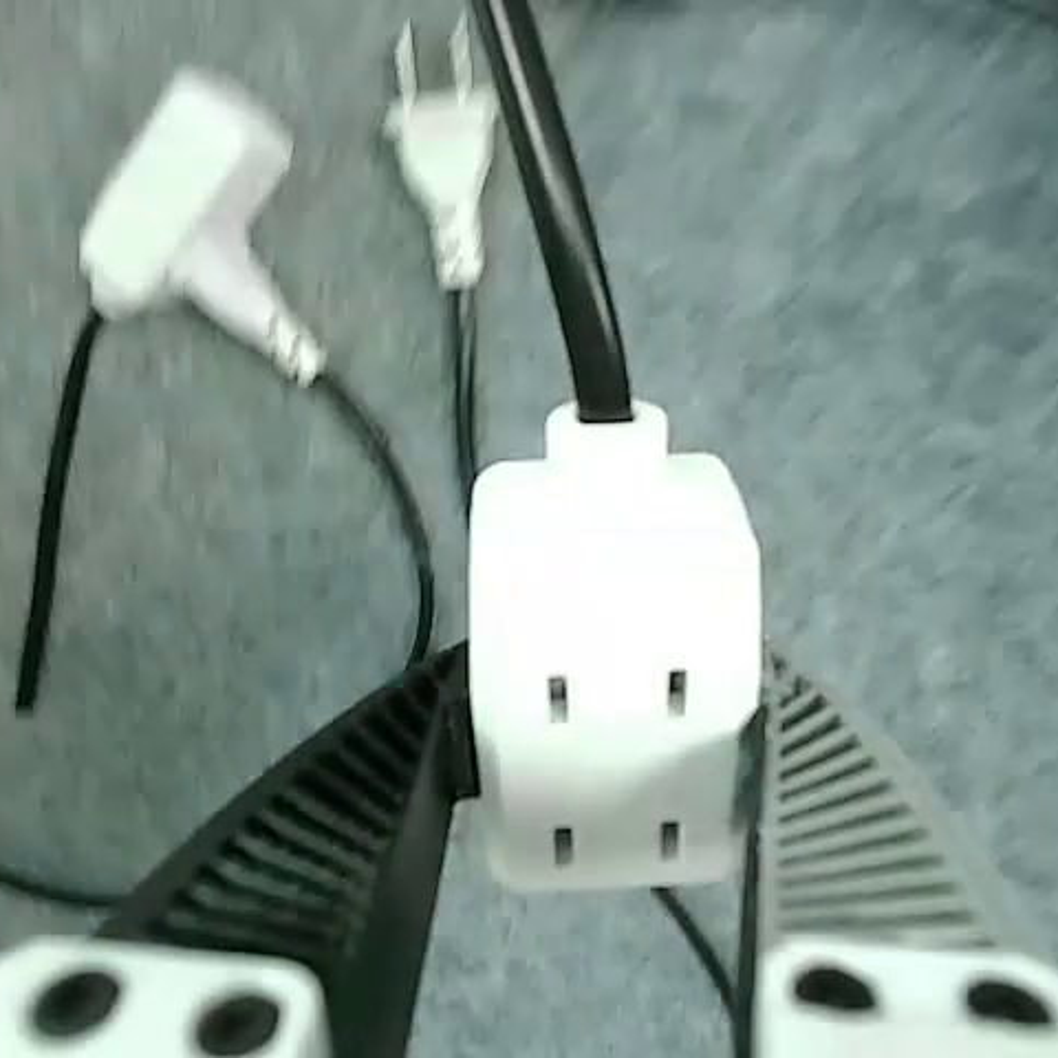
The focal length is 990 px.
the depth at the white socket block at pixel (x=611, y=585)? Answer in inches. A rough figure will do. Its depth is about 4 inches.
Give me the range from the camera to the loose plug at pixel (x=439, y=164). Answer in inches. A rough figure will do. I'd say 9 inches.
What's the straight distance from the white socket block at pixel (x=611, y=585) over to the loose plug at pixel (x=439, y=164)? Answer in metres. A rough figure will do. Estimated: 0.15 metres.
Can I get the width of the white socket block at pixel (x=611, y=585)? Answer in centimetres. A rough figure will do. It's about 3 centimetres across.
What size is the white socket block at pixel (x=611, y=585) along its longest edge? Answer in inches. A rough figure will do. Looks like 2 inches.
